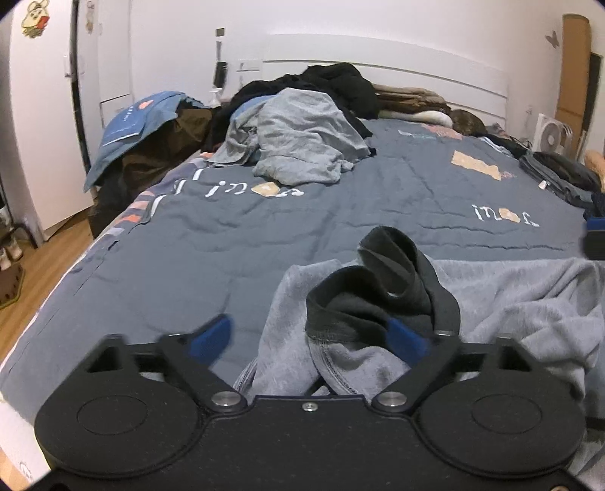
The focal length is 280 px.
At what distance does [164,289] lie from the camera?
1.047 feet

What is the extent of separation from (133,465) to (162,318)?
28.5 cm

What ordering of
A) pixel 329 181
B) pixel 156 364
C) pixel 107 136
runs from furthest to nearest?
pixel 107 136
pixel 329 181
pixel 156 364

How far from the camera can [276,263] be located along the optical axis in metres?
0.369

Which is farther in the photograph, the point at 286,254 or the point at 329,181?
the point at 329,181

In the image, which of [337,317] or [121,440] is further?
[337,317]

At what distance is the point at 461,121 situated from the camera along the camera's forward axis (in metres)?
1.320

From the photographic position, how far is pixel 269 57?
4.854ft

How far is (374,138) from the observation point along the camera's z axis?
3.062 feet

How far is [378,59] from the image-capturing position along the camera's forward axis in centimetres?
142.9

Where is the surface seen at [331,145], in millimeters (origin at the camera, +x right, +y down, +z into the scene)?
(45, -257, 651)

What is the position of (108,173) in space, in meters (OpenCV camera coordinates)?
(-0.728, -0.281, 0.799)

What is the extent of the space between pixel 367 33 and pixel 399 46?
0.715 feet

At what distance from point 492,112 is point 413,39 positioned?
2.394 ft

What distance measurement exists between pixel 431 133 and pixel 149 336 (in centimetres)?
128.6

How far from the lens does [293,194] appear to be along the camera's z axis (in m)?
0.524

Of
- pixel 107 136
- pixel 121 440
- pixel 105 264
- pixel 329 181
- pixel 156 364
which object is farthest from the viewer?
pixel 107 136

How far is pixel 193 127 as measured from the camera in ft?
2.962

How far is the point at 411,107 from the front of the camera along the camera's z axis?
51.80 inches

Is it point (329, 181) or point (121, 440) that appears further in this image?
point (329, 181)

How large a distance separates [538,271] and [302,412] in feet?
0.888

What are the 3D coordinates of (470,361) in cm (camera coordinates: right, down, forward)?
(5.4, 3.7, 8.2)

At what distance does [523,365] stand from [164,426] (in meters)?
0.106
